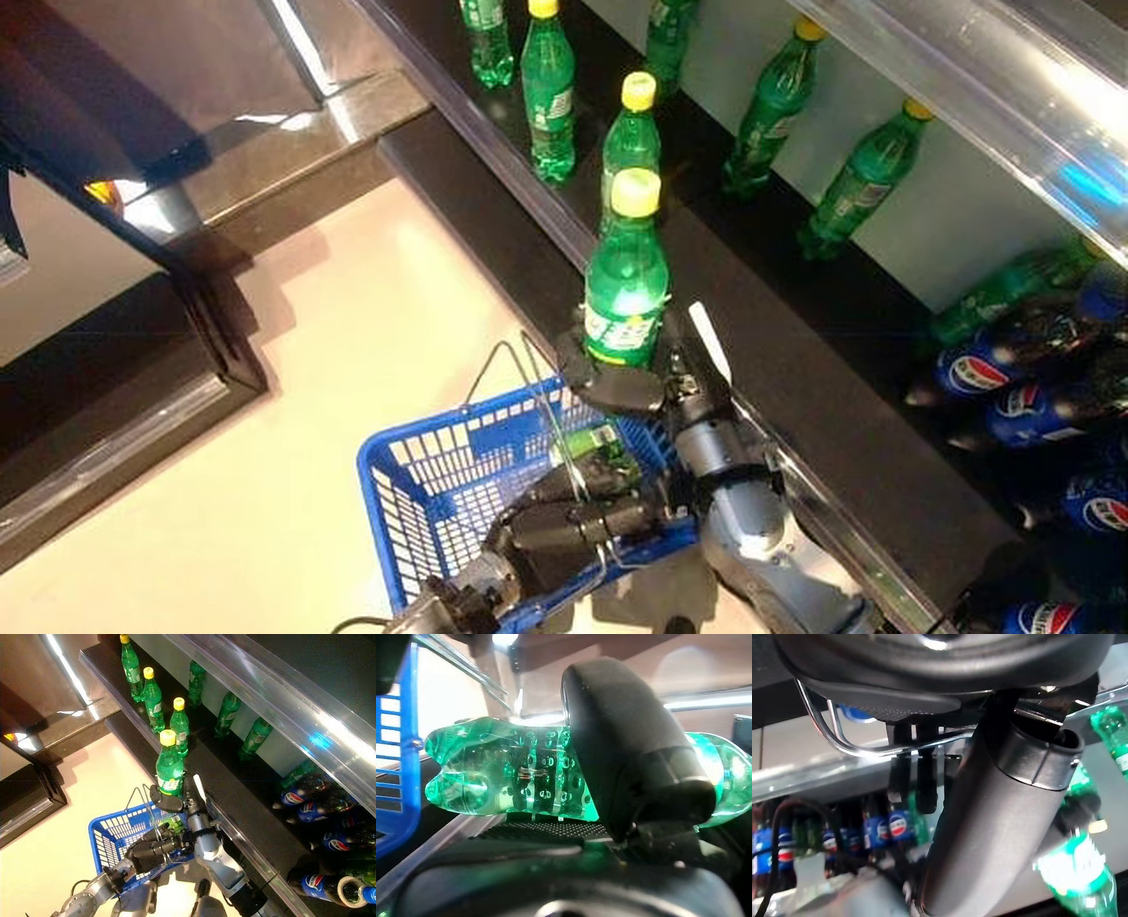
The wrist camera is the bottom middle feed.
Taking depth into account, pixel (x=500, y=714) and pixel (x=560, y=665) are 471 millimetres apart.
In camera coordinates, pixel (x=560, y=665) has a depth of 1079 millimetres.
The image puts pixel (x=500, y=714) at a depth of 1018 millimetres.
